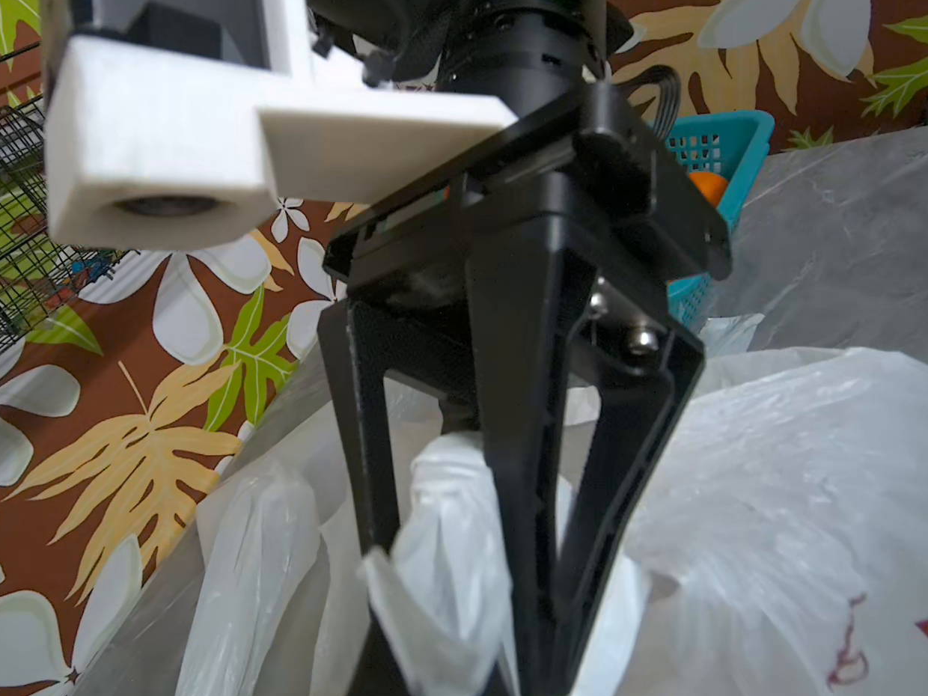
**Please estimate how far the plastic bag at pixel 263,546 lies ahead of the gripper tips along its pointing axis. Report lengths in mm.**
Roughly 127 millimetres.

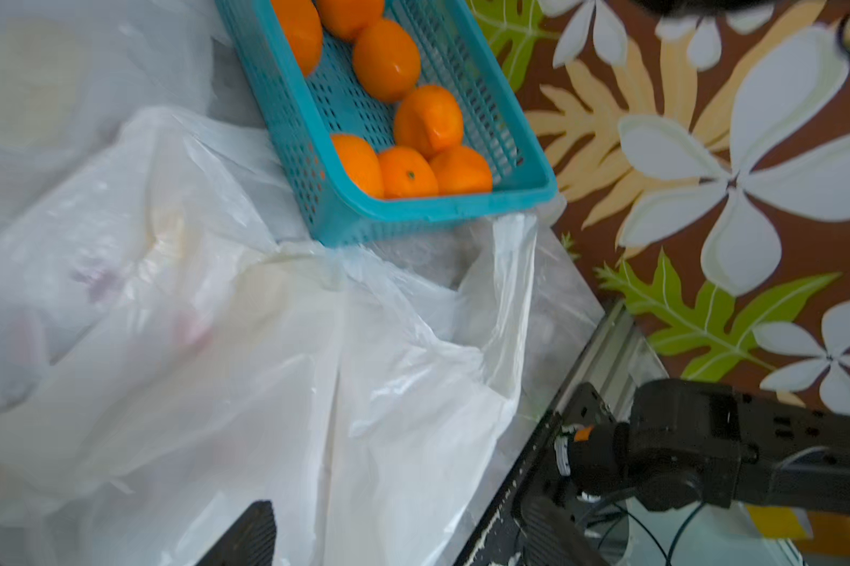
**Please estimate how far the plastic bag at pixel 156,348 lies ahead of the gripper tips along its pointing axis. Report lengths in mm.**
Roughly 117 millimetres.

